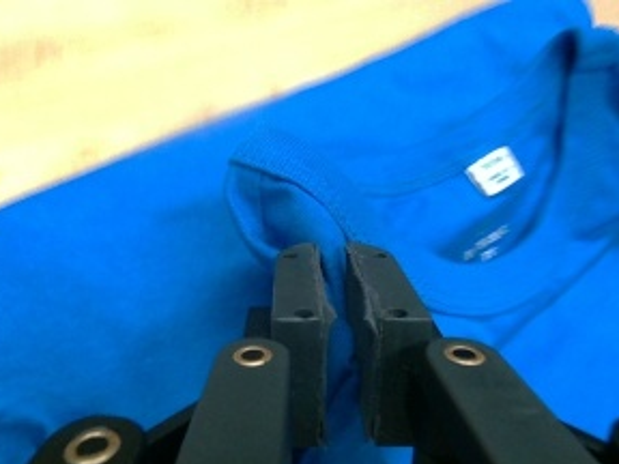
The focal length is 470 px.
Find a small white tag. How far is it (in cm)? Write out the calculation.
Position in the image: (495, 170)
Edges: (485, 158), (506, 188)
Span in pixels = sqrt((506 - 485)^2 + (188 - 158)^2) = 37 px
Actual span ≈ 1.5 cm
Depth = focal length * actual span / span in pixels = 470 * 1.5 / 37 = 19.1 cm
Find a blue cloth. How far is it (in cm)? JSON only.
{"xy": [56, 316], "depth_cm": 11.8}
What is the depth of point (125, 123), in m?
0.182
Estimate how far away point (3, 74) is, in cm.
18.5
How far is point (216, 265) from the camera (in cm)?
14.1
